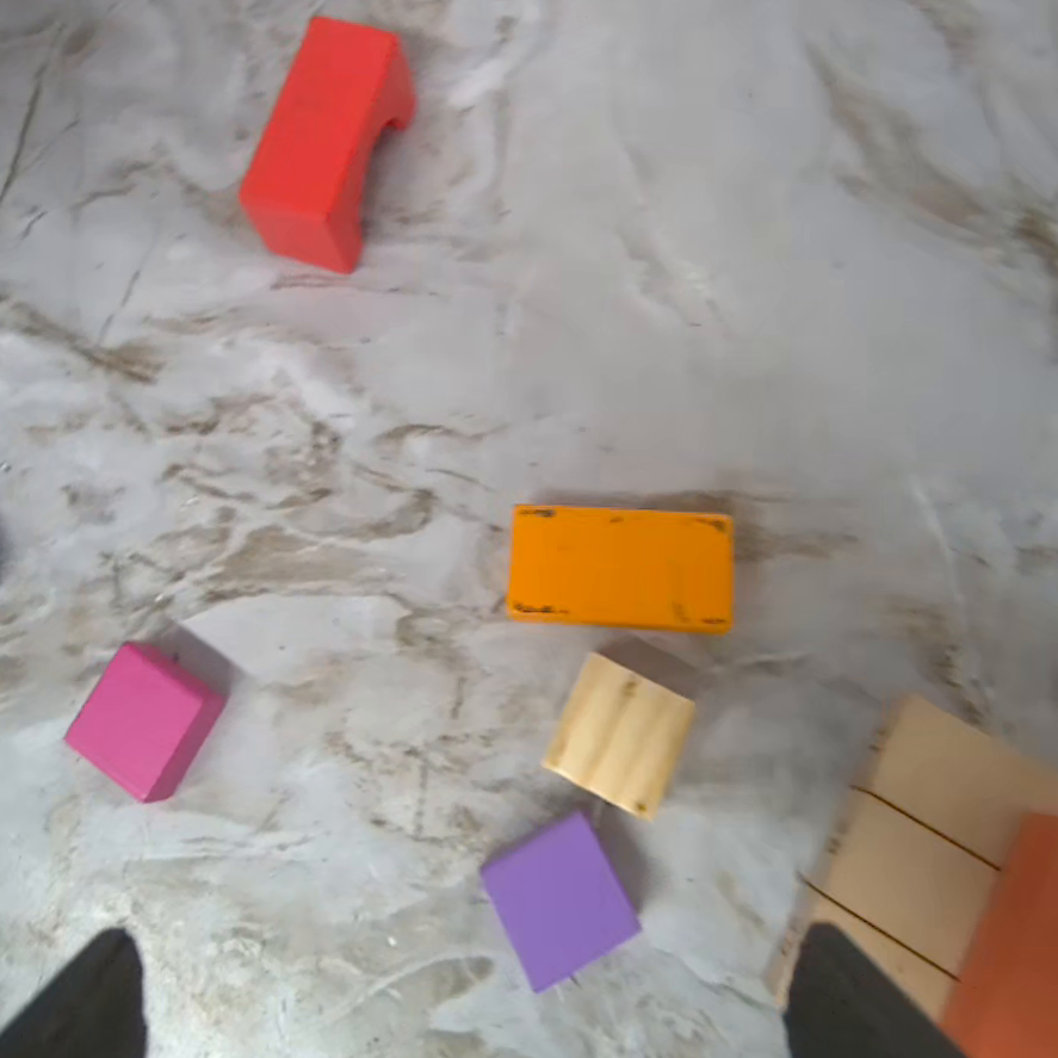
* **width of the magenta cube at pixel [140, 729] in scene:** 32 mm.
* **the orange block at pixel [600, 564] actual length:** 57 mm.
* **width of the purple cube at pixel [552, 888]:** 29 mm.
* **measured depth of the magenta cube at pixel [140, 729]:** 217 mm.
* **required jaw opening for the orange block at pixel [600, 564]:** 29 mm.
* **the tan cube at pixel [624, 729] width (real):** 29 mm.
